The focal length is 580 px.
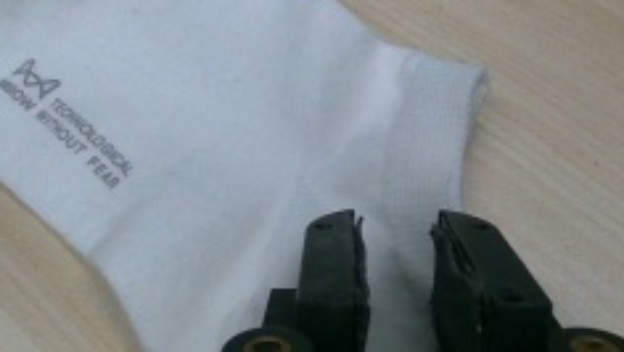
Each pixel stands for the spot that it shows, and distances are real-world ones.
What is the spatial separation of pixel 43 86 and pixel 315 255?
0.10 m

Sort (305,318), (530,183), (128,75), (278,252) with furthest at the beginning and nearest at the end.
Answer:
(128,75)
(530,183)
(278,252)
(305,318)

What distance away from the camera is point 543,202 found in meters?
0.12

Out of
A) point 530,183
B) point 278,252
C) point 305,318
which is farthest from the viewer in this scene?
point 530,183

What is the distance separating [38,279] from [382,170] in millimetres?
75

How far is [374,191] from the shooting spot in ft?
0.35

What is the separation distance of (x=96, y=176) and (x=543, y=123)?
0.334 feet

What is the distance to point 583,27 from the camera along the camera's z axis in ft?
0.47

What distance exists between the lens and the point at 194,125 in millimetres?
135

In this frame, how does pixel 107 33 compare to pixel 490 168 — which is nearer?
pixel 490 168

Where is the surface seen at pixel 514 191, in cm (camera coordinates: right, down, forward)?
(4.4, 0.3, 12.3)

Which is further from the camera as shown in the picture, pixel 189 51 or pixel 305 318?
pixel 189 51

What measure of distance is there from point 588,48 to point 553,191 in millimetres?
41

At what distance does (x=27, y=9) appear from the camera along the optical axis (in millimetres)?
157

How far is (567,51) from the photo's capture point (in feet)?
0.46

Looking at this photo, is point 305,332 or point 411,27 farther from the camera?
point 411,27

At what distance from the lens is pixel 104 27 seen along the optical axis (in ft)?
0.50

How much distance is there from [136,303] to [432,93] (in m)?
0.08

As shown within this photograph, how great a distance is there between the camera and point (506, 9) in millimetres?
147

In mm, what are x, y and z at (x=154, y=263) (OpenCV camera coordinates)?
(-32, 18, 118)

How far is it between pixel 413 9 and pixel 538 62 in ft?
0.11

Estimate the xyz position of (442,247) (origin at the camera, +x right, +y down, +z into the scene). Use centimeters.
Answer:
(2.0, 1.1, 8.6)

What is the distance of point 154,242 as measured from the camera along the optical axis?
4.73 inches
